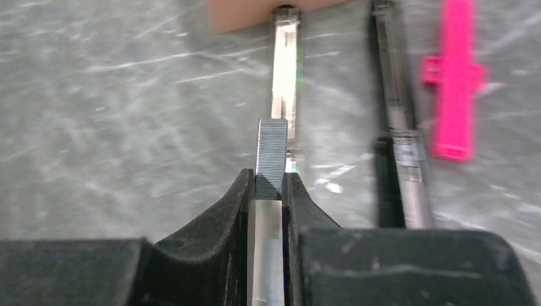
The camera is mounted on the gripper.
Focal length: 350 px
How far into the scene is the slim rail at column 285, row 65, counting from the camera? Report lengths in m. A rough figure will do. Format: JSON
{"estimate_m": 0.29}
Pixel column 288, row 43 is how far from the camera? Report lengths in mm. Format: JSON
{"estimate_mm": 296}
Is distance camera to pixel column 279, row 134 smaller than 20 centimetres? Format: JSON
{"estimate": true}
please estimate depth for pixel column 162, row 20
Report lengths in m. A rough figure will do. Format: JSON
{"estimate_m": 0.35}
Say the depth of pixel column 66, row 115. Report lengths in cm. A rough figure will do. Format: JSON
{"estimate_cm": 31}
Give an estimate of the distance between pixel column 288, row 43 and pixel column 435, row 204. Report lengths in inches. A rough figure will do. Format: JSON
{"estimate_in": 7}
